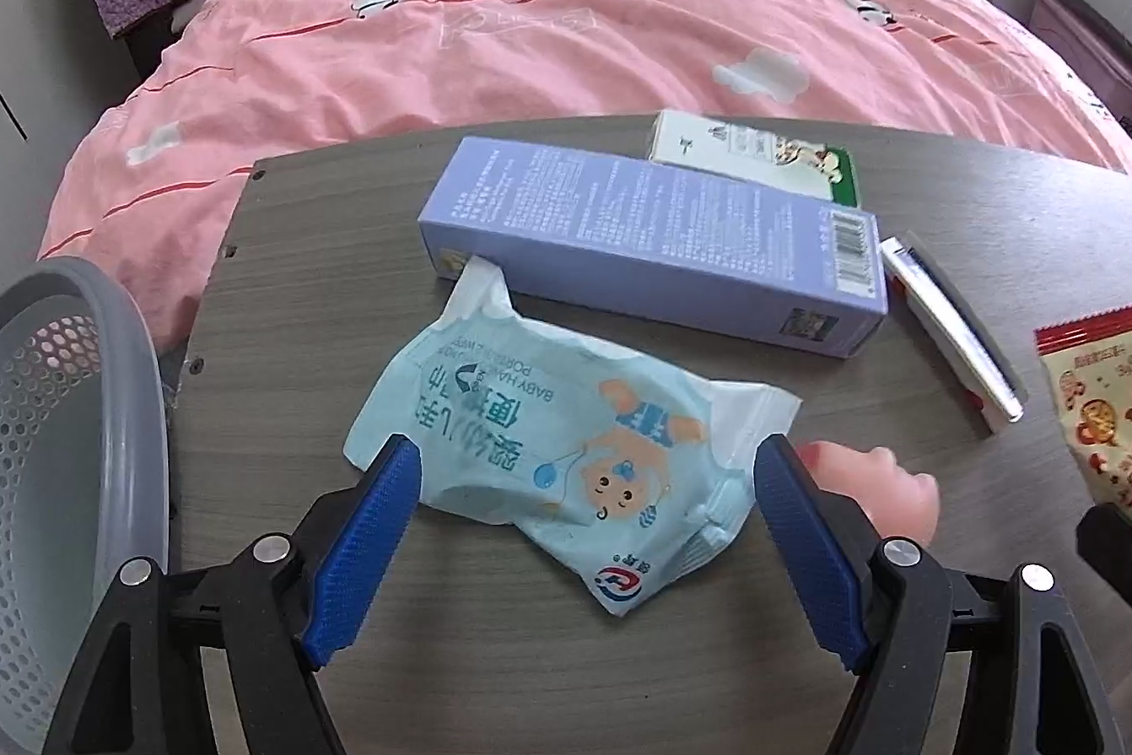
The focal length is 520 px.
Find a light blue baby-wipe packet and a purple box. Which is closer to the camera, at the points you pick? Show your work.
Light blue baby-wipe packet: pixel (560, 429), depth ≈ 12.4 cm
Purple box: pixel (653, 244), depth ≈ 15.0 cm
Compare the depths: 12.4 < 15.0
Closer to the camera: light blue baby-wipe packet
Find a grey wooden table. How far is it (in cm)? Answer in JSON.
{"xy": [670, 674], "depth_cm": 11.7}
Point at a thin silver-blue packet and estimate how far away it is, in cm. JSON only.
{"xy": [956, 328], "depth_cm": 15.4}
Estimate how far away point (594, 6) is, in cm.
42.2
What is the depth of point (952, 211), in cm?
20.6
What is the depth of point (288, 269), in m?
0.18
